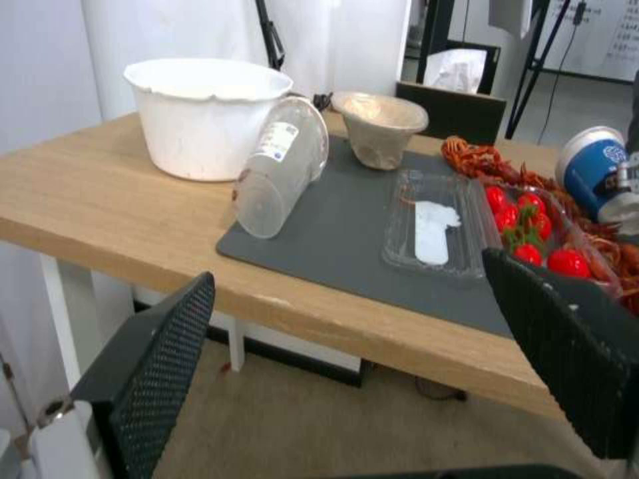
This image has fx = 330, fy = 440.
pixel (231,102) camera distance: 38.8 centimeters
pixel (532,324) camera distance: 9.3 centimeters
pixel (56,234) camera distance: 32.2 centimeters
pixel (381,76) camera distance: 78.1 centimeters
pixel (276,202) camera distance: 32.3 centimeters
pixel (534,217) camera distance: 37.5 centimeters
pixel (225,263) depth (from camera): 31.0 centimeters
